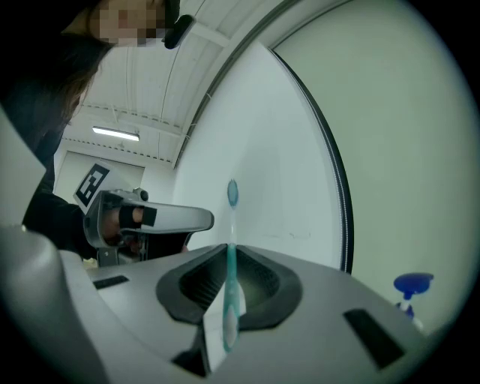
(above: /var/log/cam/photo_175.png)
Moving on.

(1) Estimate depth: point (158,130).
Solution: Approx. 1.80 meters
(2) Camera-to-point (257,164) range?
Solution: Approx. 0.32 meters
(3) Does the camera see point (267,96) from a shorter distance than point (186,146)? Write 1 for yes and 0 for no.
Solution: 1
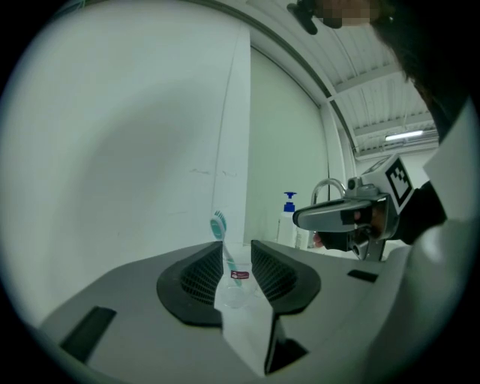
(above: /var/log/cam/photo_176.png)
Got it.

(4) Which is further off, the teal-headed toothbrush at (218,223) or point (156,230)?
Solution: The teal-headed toothbrush at (218,223)
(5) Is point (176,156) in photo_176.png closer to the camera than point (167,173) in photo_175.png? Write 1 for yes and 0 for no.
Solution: 1
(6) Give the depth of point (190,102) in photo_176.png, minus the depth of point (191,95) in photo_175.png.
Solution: -1.08 meters
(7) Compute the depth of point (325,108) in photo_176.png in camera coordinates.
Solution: Approx. 1.26 meters
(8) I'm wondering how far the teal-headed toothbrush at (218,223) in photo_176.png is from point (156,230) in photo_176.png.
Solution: Approx. 0.14 meters
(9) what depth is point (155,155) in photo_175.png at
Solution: Approx. 2.90 meters
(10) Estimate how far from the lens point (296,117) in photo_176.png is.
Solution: Approx. 0.86 meters
